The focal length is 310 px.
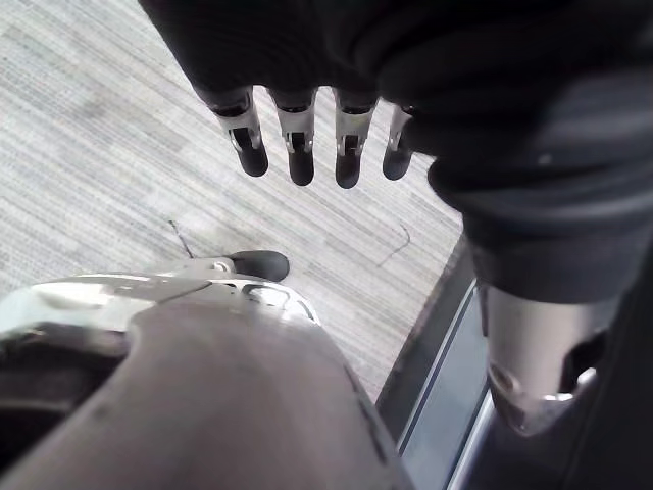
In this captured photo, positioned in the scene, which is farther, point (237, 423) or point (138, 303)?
point (138, 303)

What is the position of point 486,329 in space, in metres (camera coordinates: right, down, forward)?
(0.042, 0.021, 0.086)

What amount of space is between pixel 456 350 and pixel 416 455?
6.76 inches

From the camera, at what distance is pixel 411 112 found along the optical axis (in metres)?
0.067

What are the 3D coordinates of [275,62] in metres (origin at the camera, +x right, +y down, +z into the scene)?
(-0.016, -0.051, 0.083)

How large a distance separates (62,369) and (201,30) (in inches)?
4.97

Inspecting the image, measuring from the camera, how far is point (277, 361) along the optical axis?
0.125m

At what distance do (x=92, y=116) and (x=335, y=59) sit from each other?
2.085 feet

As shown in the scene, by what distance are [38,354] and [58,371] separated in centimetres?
1.2

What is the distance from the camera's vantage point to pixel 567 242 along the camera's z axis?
2.30 inches

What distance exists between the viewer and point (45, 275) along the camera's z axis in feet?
1.625

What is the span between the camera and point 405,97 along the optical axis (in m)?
0.062

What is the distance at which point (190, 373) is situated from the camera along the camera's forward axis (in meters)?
0.101

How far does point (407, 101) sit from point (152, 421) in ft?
0.326

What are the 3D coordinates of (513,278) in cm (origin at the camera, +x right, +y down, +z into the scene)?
(3.9, 0.5, 6.8)

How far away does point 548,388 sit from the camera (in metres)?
0.080

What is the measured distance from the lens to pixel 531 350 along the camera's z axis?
0.076m

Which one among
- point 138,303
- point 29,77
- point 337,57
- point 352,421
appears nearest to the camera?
point 337,57

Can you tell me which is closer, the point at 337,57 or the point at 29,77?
the point at 337,57

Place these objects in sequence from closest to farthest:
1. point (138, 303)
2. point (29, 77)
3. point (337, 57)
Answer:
point (337, 57)
point (138, 303)
point (29, 77)

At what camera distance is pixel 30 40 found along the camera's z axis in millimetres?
509

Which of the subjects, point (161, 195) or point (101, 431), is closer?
point (101, 431)
